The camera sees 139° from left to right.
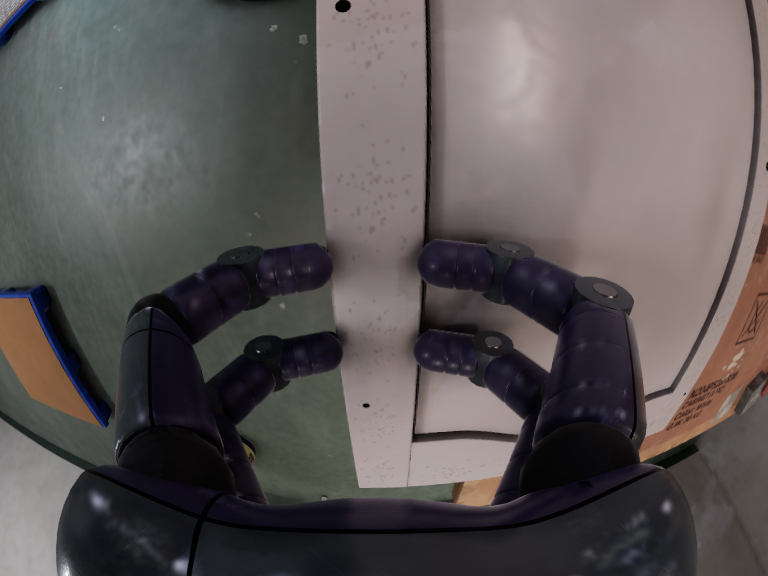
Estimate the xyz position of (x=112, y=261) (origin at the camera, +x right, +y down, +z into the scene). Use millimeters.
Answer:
(-1125, -110, 965)

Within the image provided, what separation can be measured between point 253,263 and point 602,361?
10.9cm

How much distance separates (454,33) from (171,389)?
0.14 m

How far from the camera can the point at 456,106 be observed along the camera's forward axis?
10.6cm

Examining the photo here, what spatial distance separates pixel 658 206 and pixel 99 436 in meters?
3.22

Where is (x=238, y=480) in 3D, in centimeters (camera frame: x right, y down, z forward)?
(-4.3, 5.7, 7.5)

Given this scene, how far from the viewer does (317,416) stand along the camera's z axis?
4.425 feet

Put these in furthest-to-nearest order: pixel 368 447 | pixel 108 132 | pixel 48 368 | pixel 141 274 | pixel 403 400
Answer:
pixel 48 368 > pixel 141 274 > pixel 108 132 > pixel 368 447 > pixel 403 400

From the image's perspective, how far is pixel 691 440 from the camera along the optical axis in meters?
1.98

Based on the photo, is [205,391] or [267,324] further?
[267,324]

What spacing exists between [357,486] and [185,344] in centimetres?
203.2

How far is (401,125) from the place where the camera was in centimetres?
10.5

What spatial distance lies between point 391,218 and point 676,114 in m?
0.17

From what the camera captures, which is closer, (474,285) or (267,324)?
(474,285)

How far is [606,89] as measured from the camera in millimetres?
97

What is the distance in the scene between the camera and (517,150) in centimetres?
11.4

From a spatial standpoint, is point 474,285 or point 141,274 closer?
point 474,285

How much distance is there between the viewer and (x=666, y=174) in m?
0.11

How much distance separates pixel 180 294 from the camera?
84 millimetres

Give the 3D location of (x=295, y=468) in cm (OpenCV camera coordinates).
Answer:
(-51.8, 105.6, 159.2)

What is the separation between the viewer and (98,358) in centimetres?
122.4

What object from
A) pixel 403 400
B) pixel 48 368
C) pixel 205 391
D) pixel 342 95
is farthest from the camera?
pixel 48 368

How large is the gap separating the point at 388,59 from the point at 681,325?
10.25 inches
